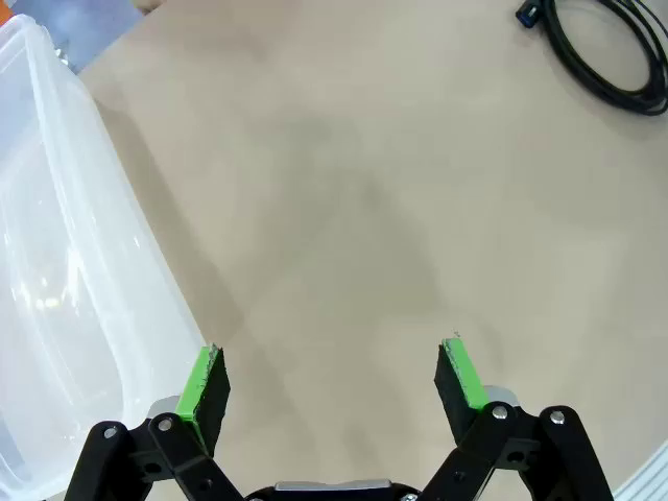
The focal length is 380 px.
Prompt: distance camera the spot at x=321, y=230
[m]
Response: ~0.250 m

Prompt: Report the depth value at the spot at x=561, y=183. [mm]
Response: ~234 mm

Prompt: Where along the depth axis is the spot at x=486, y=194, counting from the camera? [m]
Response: ~0.239 m

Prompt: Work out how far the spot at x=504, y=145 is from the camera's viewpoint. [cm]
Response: ~24.1 cm

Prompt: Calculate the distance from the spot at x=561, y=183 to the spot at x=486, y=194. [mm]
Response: ~61 mm

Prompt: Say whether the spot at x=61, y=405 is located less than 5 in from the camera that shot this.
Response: no

